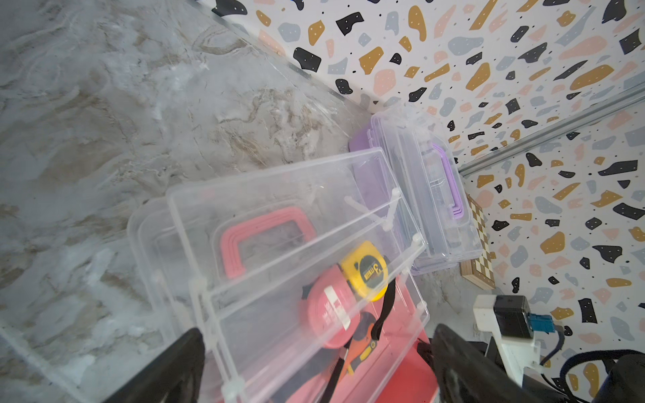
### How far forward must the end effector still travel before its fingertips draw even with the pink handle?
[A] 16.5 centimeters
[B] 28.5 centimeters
[A]

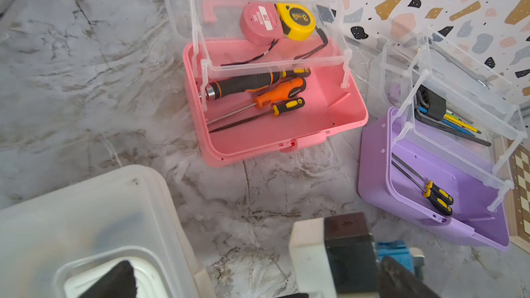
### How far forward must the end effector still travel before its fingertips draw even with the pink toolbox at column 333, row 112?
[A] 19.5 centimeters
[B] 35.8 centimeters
[B]

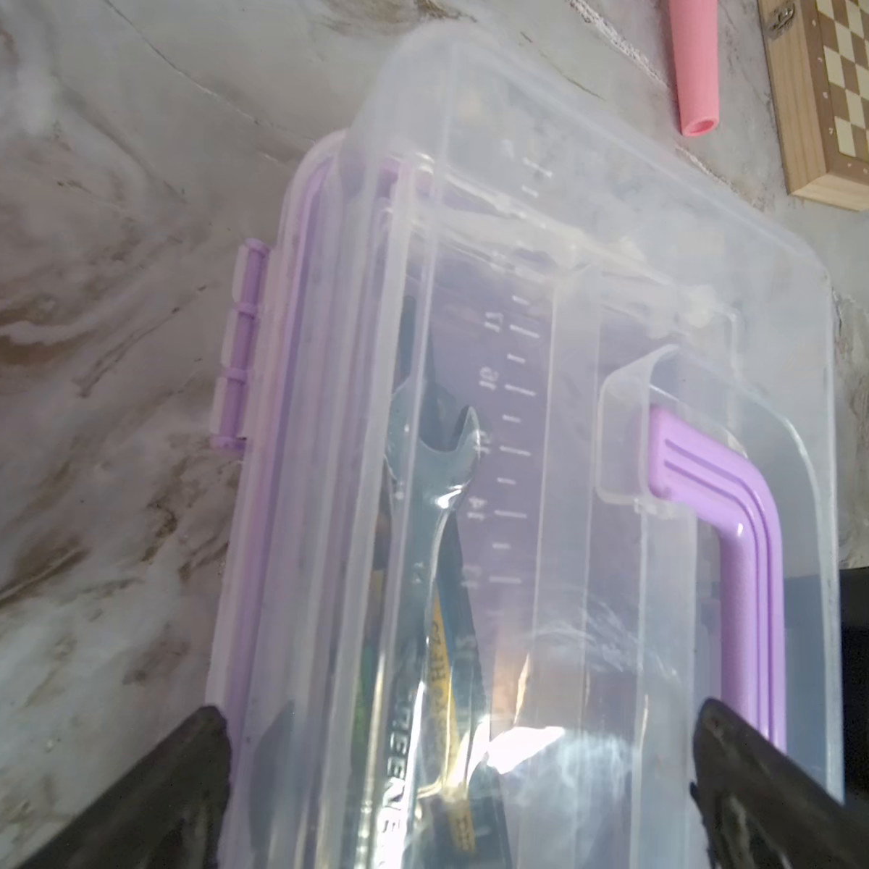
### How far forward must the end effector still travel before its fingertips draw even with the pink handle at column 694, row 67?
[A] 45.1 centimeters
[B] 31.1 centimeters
[B]

